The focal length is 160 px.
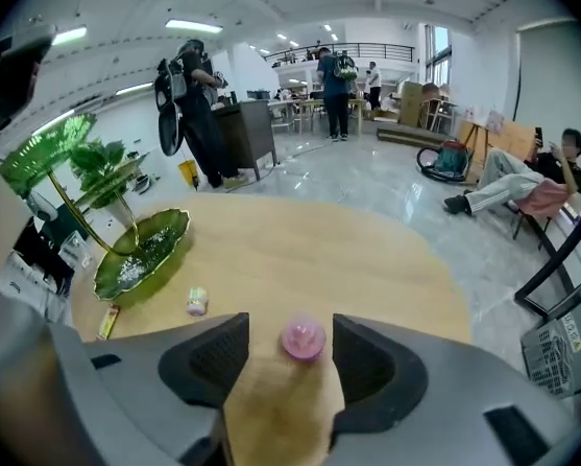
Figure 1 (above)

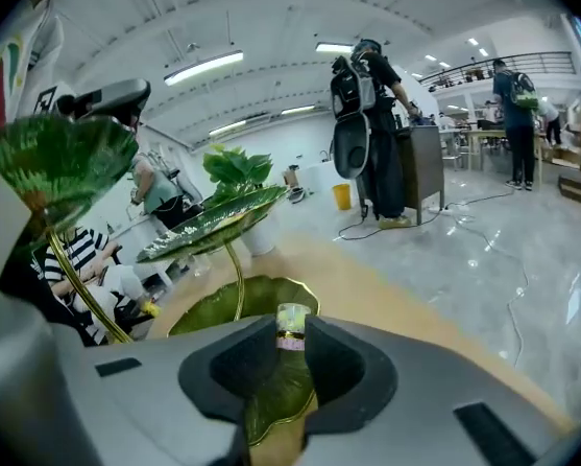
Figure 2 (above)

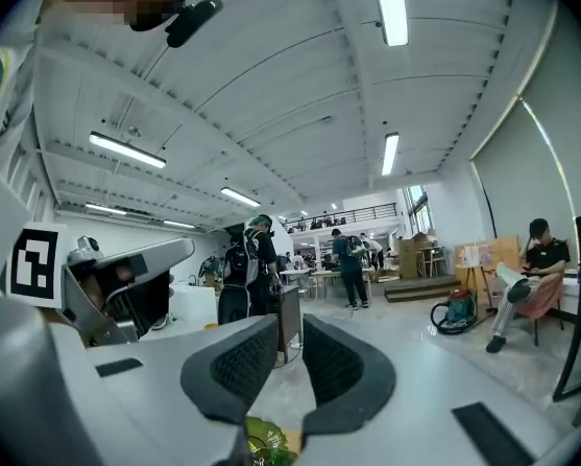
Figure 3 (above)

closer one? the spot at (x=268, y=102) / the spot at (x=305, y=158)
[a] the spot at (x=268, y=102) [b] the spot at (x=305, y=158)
[a] the spot at (x=268, y=102)
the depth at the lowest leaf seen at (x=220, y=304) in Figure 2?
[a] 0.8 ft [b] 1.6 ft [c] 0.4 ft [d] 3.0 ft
[a] 0.8 ft
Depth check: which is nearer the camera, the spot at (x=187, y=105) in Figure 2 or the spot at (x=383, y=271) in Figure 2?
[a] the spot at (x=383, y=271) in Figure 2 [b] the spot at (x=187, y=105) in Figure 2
[a] the spot at (x=383, y=271) in Figure 2
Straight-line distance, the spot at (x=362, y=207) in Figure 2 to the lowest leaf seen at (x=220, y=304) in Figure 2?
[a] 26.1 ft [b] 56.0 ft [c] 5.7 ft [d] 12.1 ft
[c] 5.7 ft
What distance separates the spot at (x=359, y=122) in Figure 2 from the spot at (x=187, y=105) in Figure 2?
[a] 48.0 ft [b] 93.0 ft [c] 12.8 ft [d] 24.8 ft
[c] 12.8 ft
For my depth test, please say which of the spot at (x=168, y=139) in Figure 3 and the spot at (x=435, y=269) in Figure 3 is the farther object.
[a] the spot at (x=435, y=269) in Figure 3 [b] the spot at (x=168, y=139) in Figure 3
[a] the spot at (x=435, y=269) in Figure 3
